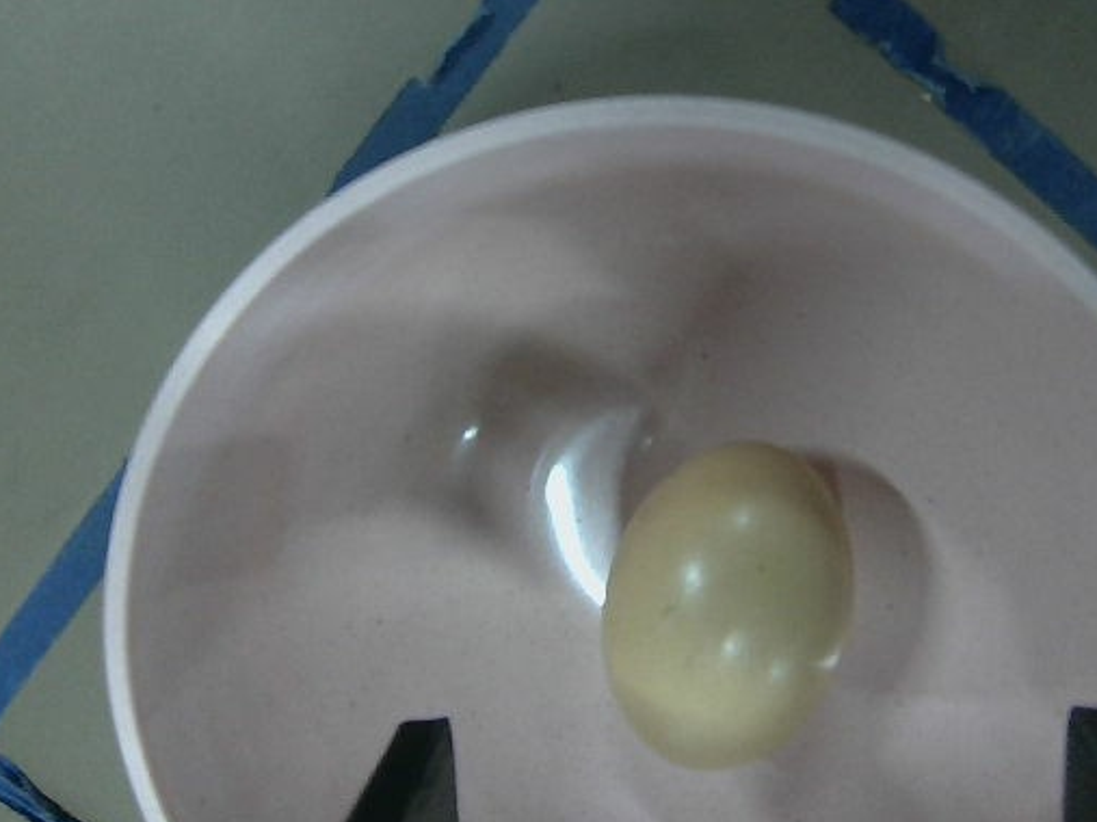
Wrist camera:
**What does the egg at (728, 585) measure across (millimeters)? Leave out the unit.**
42

